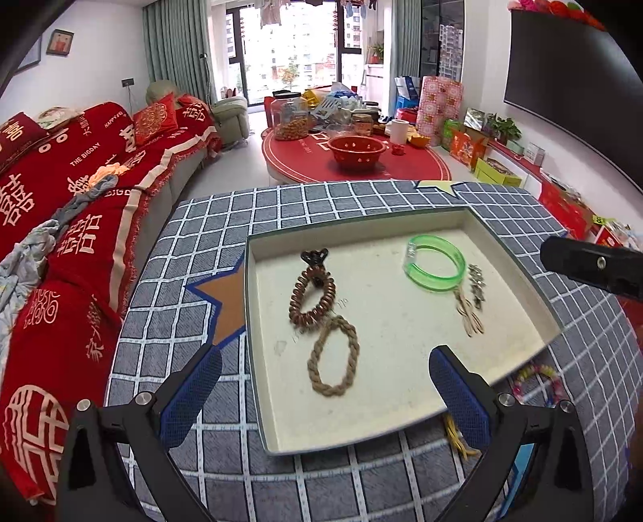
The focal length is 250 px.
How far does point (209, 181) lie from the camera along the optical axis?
1658 millimetres

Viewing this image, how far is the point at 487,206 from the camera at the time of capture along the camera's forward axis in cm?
36.2

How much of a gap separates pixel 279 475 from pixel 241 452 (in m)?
0.033

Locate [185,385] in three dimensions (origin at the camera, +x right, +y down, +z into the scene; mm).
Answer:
(-50, 40, 73)

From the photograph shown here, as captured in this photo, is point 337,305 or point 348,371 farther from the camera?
point 337,305

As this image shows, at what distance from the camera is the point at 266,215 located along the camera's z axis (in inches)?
13.53

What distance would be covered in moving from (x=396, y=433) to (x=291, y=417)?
8.0 cm

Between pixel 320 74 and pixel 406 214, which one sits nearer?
pixel 406 214

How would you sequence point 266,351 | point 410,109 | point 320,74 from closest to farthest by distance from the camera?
point 266,351 → point 410,109 → point 320,74

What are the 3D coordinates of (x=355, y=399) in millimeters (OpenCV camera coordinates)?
(23, 95, 171)

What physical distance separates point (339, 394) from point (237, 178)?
1.800 meters

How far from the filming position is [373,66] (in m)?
2.986

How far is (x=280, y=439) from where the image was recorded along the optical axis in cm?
15.1

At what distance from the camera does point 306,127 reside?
943 mm

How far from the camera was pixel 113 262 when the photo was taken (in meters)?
0.617

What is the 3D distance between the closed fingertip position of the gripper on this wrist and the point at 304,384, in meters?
0.073

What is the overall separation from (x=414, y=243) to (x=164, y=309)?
0.296 metres

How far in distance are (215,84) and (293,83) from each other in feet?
5.569

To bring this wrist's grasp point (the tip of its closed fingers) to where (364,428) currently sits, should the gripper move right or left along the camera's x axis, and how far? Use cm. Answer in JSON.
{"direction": "right", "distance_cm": 3.0}

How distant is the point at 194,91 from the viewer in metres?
2.066

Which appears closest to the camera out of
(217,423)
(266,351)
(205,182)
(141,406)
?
(141,406)

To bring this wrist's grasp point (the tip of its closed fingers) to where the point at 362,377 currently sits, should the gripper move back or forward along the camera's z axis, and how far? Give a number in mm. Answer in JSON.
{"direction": "forward", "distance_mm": 52}

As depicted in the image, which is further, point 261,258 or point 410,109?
point 410,109

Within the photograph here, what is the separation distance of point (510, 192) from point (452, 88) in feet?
7.269

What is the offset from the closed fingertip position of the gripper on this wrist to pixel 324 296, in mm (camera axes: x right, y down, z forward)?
(0, -16, 87)

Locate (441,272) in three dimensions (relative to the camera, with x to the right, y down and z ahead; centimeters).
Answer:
(13.1, -0.3, 25.5)

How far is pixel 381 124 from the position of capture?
0.987 meters
